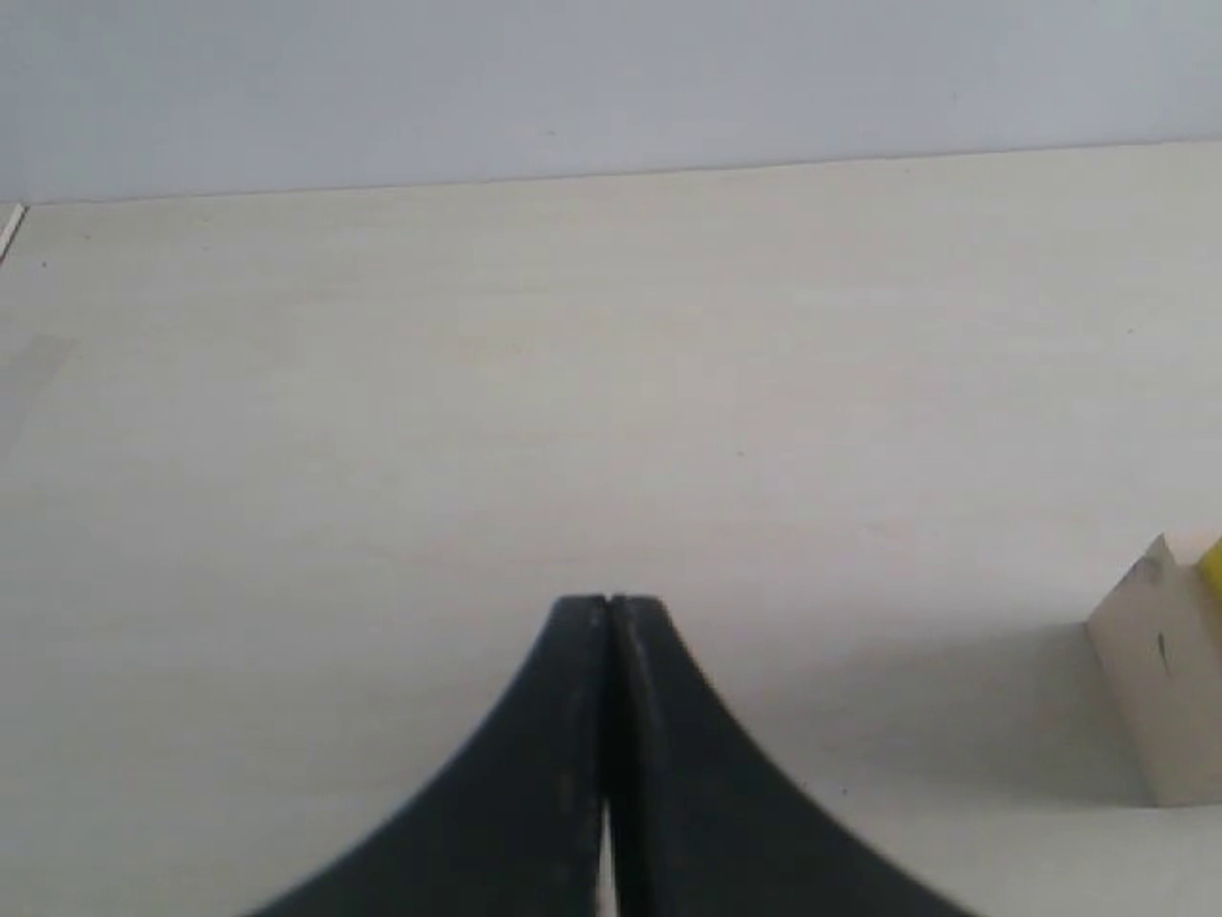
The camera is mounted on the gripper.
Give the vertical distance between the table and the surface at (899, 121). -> 2.9cm
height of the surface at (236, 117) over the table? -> 6.0cm
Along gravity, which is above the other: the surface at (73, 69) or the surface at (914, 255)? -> the surface at (73, 69)
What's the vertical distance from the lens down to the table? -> 40.3cm
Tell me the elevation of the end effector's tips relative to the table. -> 28.8cm
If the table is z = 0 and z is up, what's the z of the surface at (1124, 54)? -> 6.9cm
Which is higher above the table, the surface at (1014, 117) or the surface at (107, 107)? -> the surface at (107, 107)
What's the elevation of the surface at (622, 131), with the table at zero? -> 3.5cm
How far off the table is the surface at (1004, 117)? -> 2.8cm
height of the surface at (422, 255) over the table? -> 0.0cm
